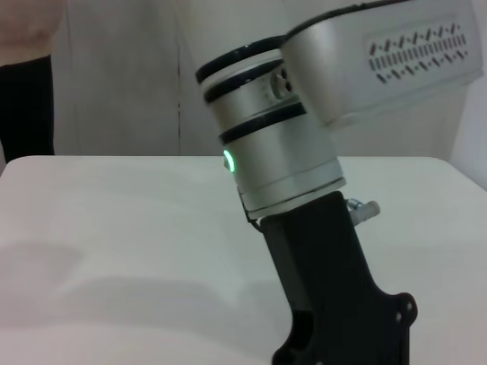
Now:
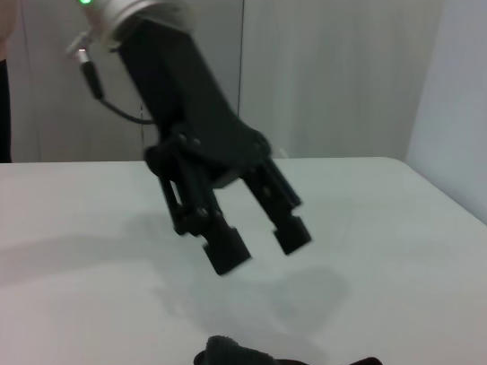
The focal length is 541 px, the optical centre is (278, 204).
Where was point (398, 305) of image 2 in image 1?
[447, 307]
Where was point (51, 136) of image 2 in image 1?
[92, 129]
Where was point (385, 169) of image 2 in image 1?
[429, 169]
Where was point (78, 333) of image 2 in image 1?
[129, 321]
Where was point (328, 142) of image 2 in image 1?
[367, 140]
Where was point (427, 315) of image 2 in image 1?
[477, 318]
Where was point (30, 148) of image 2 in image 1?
[72, 140]
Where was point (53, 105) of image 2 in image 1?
[95, 98]
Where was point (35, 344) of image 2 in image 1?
[88, 331]
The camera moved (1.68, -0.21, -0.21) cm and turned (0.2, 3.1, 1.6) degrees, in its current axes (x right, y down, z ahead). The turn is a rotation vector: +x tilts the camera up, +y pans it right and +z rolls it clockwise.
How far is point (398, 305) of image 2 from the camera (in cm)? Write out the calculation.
Match in image 1: (447, 307)
Lens distortion: small
Corrected for the turn = (447, 307) rotated by (-0.2, -3.1, -1.6) degrees = (418, 303)
Disparity in x = 418 - 398 = 20 px
Pixels from centre = 418 - 278 = 140 px
Depth = (focal length · move right - pixels from centre · move ahead) / disparity = (541 · 1.68 - 140 · (-0.21)) / 20 = (908.88 - (-29.4)) / 20 = 938.28 / 20 = 46.9 cm
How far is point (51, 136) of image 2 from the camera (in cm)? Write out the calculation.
Match in image 1: (92, 129)
Lens distortion: small
Corrected for the turn = (92, 129) rotated by (-0.2, -3.1, -1.6) degrees = (57, 135)
Disparity in x = 57 - 51 = 6 px, too small to triangulate
Estimated depth ≈ 161.6 cm
